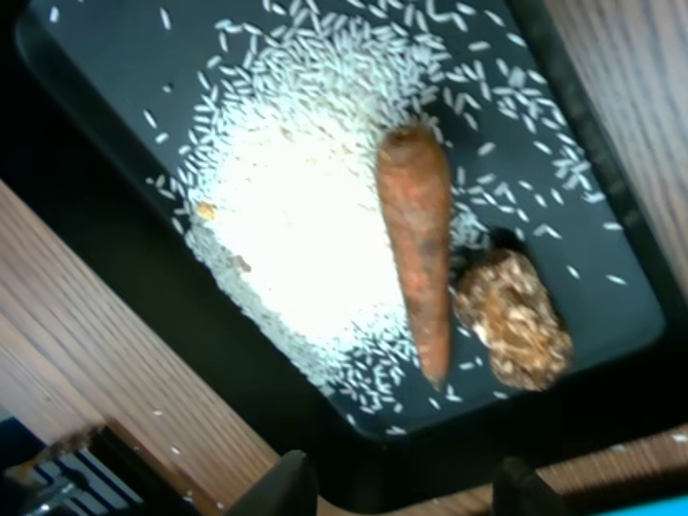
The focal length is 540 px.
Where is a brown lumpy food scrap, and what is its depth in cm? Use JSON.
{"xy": [505, 310], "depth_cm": 22.0}
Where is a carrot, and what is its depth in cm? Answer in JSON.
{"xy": [412, 161], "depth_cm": 17.8}
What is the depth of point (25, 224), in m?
0.254
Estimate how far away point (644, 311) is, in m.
0.228
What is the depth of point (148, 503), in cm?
33.0
